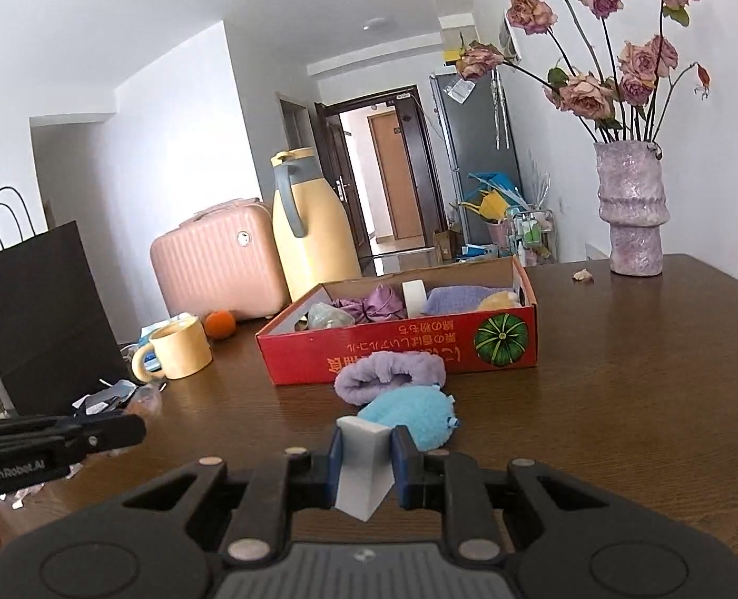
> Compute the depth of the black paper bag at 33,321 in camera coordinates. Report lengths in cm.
approximately 47.4 centimeters
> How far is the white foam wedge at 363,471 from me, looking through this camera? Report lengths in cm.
approximately 12.6 centimeters
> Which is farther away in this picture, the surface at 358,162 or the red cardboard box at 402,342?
the surface at 358,162
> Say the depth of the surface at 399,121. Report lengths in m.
approximately 4.519 meters
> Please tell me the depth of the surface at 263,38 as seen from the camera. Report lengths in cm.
approximately 304.7 centimeters
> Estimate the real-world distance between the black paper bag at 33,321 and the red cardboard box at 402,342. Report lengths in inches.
approximately 23.4 inches
